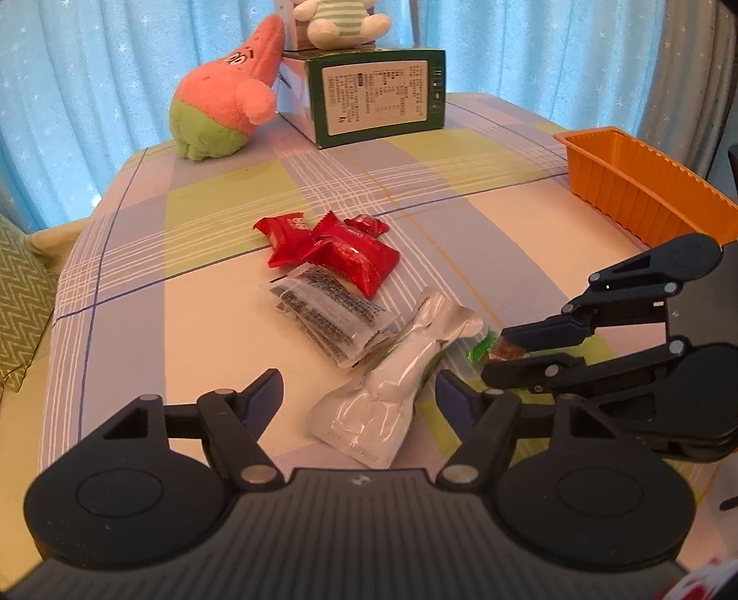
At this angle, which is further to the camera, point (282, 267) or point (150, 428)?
point (282, 267)

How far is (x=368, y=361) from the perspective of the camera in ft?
0.64

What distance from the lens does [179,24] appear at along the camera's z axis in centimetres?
49.1

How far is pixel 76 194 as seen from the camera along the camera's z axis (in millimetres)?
764

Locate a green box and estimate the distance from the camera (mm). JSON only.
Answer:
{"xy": [376, 99], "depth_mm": 402}

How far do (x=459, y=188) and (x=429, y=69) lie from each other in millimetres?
205

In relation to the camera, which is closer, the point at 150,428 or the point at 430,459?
the point at 150,428

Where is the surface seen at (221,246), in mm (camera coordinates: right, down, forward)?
(-122, -40, 285)

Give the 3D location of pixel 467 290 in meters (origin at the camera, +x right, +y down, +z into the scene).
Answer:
(0.078, -0.001, 0.242)

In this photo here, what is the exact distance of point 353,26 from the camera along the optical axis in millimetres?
344

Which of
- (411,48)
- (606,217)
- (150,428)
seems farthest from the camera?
(411,48)

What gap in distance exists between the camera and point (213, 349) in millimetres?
211

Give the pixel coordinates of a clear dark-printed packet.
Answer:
(332, 314)

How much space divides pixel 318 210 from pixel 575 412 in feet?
0.92

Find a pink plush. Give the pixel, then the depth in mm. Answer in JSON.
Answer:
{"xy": [226, 113], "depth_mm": 377}

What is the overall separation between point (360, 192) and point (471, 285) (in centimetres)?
15.3

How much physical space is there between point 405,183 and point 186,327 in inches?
9.93

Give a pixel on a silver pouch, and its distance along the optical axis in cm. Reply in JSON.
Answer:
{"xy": [401, 383], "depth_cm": 16.7}

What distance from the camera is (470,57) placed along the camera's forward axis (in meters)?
0.66

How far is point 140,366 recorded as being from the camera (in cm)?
20.1

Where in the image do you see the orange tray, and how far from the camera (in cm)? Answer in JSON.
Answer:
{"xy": [646, 189], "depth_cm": 23.4}

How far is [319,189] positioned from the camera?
1.112 ft
